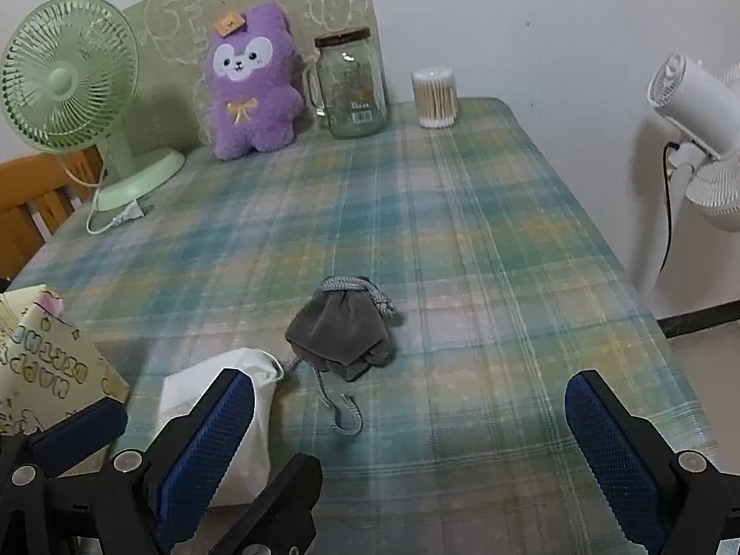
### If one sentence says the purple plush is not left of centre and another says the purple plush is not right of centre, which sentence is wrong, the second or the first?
The first

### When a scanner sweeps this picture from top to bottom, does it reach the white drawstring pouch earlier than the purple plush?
No

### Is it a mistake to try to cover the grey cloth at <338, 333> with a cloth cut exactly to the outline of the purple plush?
No

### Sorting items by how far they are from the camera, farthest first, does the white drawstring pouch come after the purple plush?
Yes

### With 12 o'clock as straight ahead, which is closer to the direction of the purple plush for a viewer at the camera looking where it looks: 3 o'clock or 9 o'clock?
9 o'clock

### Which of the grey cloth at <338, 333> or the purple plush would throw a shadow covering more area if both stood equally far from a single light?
The purple plush

